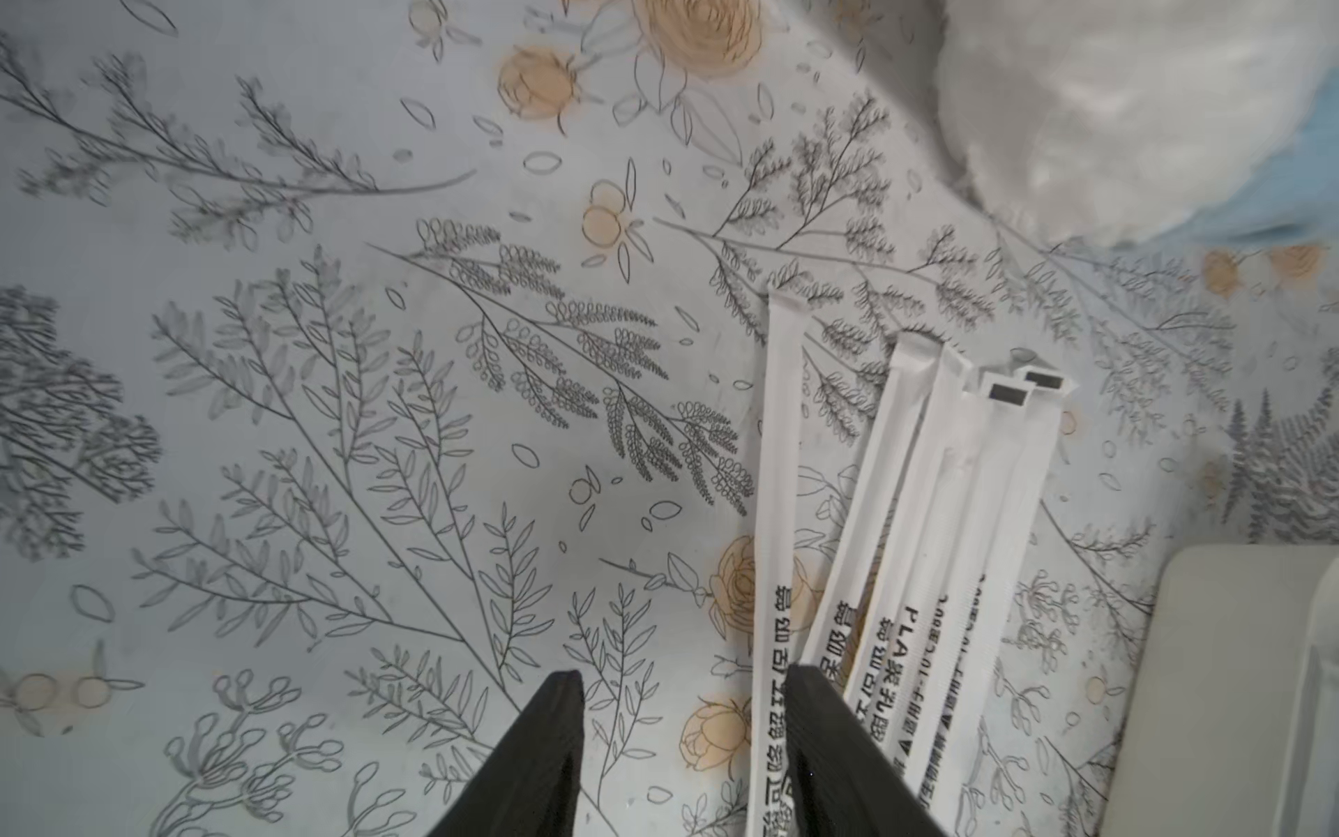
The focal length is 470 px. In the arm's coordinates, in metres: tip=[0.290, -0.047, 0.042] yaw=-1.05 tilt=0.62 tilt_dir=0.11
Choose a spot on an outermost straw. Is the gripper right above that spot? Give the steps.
Outermost straw: at (773, 508)
Where the gripper would land: (644, 633)
Gap right in the picture ≈ 0.039 m
Gap up in the picture ≈ 0.031 m
Picture right, in the arm's axes = (cos(yaw), sin(yaw)) = (cos(-1.05), sin(-1.05)) = (0.498, -0.867)
Picture up, in the arm's axes = (-sin(yaw), cos(yaw)) = (0.867, 0.498)
Move = gap right · picture right + gap up · picture up = 0.039 · (0.498, -0.867) + 0.031 · (0.867, 0.498) = (0.046, -0.018) m
Goal = tip + move = (0.290, -0.047) + (0.046, -0.018) = (0.336, -0.065) m
Distance to move = √(0.046² + (-0.018)²) = 0.049 m
Lined up (within 0.02 m)? 0.049 ≥ 0.02, so no
